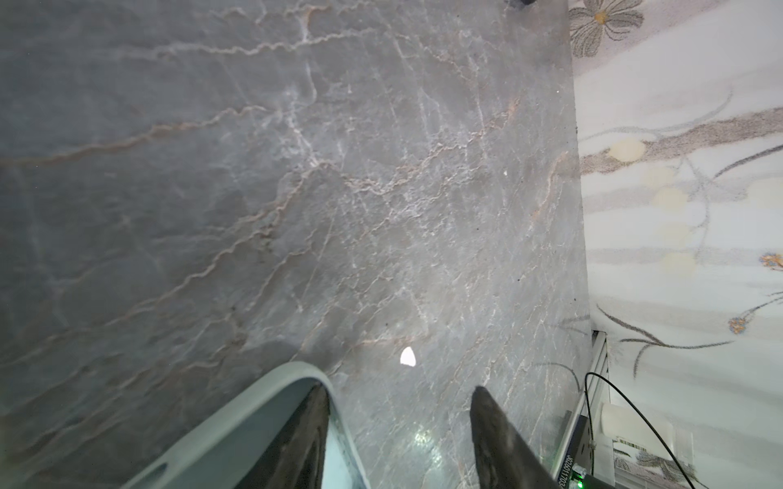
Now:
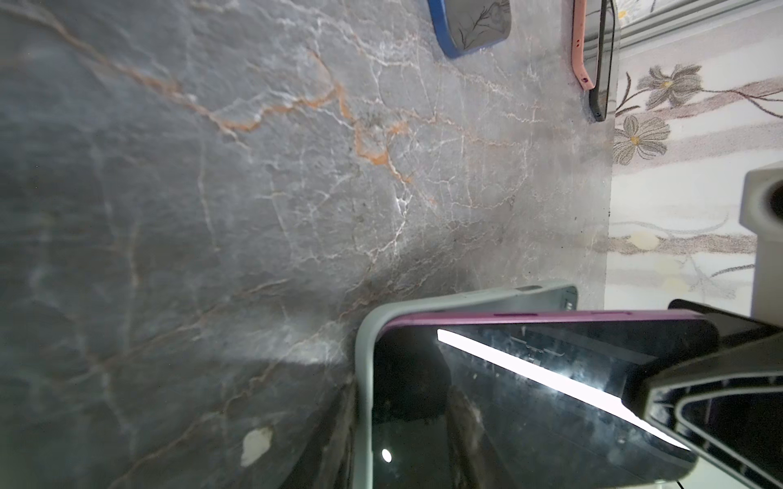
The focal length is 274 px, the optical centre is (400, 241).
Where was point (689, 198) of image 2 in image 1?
[679, 79]
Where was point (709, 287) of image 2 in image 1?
[713, 190]
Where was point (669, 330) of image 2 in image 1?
moved
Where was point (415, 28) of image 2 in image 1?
out of view
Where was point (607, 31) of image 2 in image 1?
out of view
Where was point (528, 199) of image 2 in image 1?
[338, 207]
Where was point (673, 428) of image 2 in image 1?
out of view
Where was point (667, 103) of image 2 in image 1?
out of view
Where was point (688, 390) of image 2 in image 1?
out of view
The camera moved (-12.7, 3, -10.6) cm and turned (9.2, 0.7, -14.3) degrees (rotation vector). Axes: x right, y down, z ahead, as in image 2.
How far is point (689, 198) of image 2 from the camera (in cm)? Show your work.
In image 1: (679, 79)
Lens distortion: small, but non-square pixels can throw off triangulation
Depth by eye ≈ 53.5 cm
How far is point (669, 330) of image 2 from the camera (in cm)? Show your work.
In image 1: it moved, so can't triangulate
Depth by eye ≈ 11.0 cm
